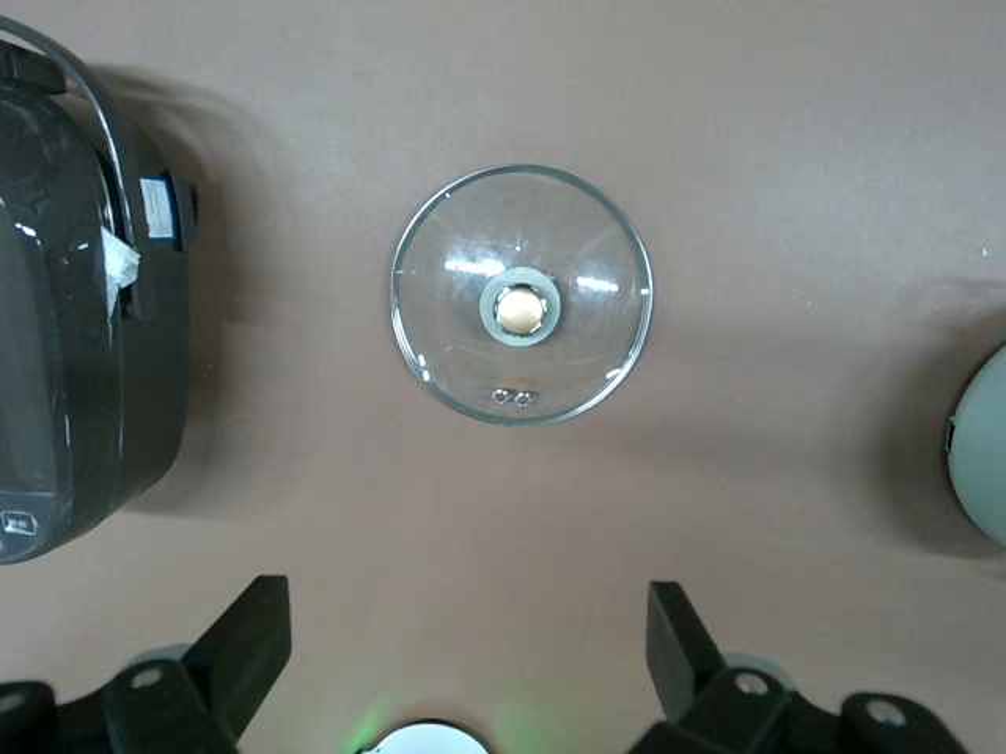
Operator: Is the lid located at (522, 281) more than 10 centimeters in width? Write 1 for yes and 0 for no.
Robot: 1
